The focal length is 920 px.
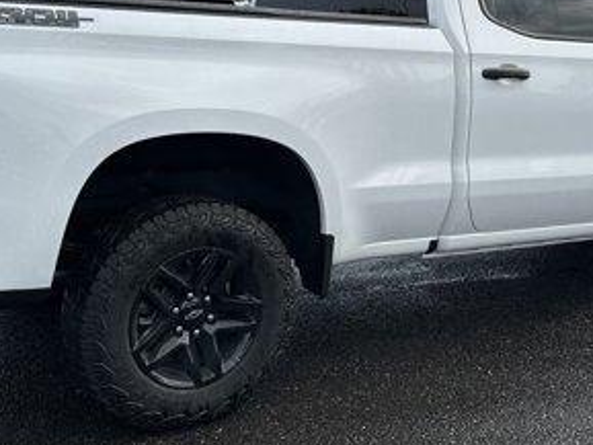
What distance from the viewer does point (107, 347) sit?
3.12 metres

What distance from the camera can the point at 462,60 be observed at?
3557mm

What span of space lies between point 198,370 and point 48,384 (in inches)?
31.6

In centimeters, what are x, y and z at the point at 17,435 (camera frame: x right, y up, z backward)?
(-98, -75, -339)

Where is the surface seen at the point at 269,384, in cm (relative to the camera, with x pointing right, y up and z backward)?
(-10, -65, -382)

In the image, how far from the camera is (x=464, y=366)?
399 cm

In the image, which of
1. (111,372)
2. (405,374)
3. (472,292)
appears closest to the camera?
(111,372)

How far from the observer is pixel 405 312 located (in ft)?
15.4

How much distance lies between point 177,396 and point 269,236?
25.2 inches

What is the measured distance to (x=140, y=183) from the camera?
11.0 ft

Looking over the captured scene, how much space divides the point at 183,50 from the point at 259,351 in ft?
3.74

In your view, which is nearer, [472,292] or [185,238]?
[185,238]

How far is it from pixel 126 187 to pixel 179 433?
0.90 meters

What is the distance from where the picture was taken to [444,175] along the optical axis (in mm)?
3614

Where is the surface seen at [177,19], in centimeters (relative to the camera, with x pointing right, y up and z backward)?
(-40, 68, -302)

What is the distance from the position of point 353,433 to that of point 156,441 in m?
0.70

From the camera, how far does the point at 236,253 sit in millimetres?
3273

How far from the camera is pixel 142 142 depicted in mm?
3139

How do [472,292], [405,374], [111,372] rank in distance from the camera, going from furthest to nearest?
[472,292] → [405,374] → [111,372]

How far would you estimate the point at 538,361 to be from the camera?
402 centimetres

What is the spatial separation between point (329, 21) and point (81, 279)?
1263 millimetres

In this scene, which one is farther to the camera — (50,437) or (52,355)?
(52,355)

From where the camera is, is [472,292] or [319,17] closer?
[319,17]
